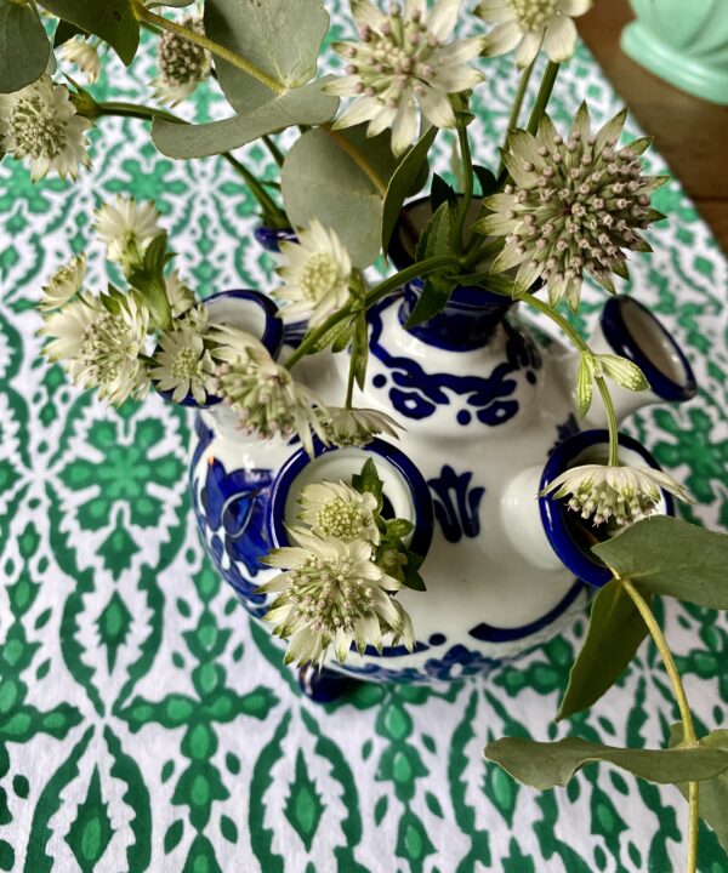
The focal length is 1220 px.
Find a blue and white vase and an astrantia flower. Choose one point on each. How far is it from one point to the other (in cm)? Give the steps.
Blue and white vase: pixel (442, 474), depth ≈ 39.1 cm
Astrantia flower: pixel (570, 206), depth ≈ 28.6 cm
Difference in the image plane ≈ 7.0 cm
Depth difference = 39.1 − 28.6 = 10.5 cm
Total distance = √(difference in the image plane² + depth difference²) = √(7.0² + 10.5²) = 12.6 cm
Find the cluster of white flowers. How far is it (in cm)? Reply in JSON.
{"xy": [334, 581], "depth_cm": 31.2}
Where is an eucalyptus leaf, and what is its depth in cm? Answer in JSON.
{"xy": [244, 125], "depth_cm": 30.4}
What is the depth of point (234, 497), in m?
0.410
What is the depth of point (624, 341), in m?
0.409
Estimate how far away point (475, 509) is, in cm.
39.1
